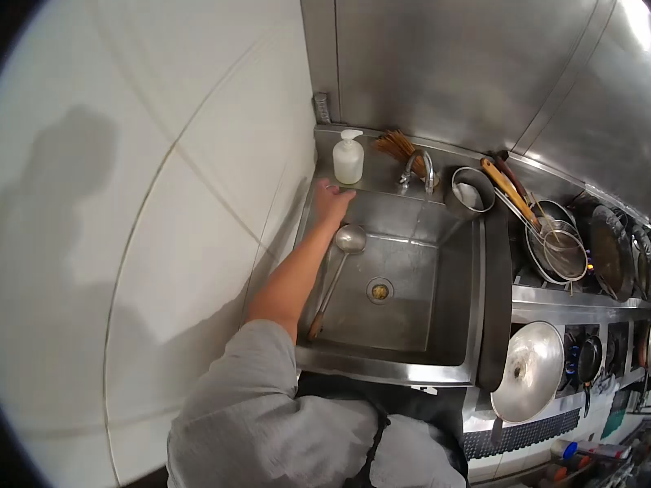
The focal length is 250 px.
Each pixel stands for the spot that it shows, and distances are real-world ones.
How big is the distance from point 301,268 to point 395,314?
0.649 meters

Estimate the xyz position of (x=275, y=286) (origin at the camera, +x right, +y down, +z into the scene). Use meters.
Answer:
(-0.087, 0.072, 0.420)

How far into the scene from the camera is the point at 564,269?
0.498 m

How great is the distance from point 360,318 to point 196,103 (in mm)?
922

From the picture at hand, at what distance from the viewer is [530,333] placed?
1.789 feet

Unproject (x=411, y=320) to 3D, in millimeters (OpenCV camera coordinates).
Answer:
(353, 320, 957)

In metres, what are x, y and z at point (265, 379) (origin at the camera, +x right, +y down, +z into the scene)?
(-0.062, 0.135, 0.218)

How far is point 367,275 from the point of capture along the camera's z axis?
3.436 feet

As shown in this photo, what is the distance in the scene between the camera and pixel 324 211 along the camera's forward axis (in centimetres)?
55.9

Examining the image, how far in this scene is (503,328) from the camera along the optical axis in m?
0.495

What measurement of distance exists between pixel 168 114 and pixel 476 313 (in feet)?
2.649

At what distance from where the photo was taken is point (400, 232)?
1077mm

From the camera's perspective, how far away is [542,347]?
529mm

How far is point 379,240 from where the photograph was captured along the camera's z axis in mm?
1086

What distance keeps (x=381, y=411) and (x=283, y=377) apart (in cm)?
12.7

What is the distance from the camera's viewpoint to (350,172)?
2.355 ft
